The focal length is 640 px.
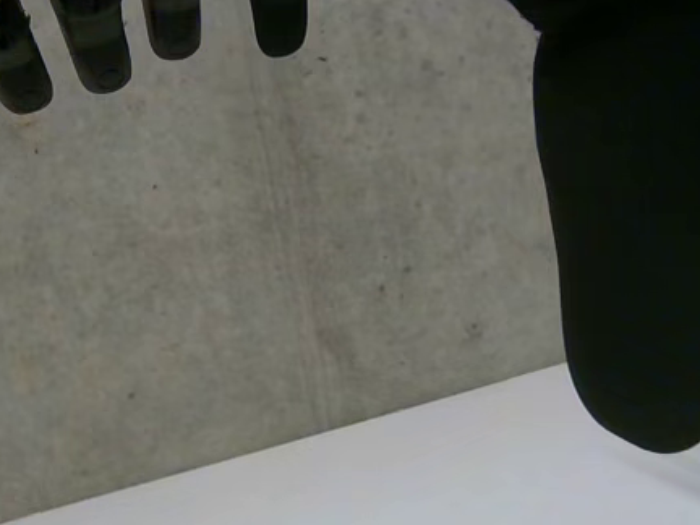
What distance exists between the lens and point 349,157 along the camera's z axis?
74.2cm

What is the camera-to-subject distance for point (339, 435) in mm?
734

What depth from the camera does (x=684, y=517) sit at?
1.617 ft

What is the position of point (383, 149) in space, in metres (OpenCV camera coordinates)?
(0.038, -0.131, 0.756)

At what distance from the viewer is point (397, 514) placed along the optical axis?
1.777 feet

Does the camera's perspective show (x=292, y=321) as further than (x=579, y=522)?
Yes

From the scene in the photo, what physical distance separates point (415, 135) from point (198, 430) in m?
0.43

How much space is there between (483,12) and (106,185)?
489 mm

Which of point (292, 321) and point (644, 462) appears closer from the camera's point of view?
point (644, 462)

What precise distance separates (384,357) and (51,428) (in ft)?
1.26

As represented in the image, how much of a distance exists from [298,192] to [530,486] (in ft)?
1.27

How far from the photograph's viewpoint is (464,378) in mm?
808

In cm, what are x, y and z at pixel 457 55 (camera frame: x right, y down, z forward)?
(12.7, -24.6, 78.0)

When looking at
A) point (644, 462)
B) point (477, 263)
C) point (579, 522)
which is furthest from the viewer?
point (477, 263)

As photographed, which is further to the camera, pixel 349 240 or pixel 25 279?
pixel 349 240

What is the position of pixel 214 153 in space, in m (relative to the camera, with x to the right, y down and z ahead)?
(-0.148, -0.119, 0.691)

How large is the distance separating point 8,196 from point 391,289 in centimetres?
43.3

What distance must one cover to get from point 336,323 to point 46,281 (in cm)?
32.3

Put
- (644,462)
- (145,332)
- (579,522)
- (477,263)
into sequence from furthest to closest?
(477,263) > (145,332) > (644,462) > (579,522)

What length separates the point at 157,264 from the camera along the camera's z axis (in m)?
0.68

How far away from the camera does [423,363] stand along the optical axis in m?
0.79

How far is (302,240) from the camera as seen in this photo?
730mm

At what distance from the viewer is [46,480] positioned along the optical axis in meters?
0.65
